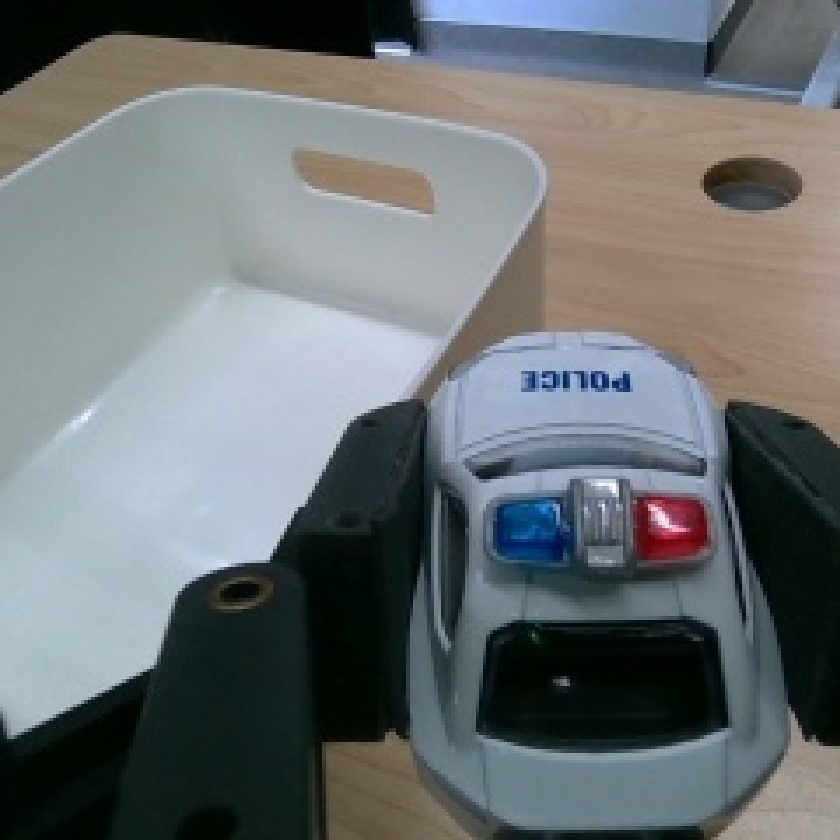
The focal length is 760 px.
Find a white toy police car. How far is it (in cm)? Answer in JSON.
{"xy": [600, 719], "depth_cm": 7.4}
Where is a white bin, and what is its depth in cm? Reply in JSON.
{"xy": [71, 390], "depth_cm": 32.1}
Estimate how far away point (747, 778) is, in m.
0.072
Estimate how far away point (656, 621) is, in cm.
7.7
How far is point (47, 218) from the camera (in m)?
0.296
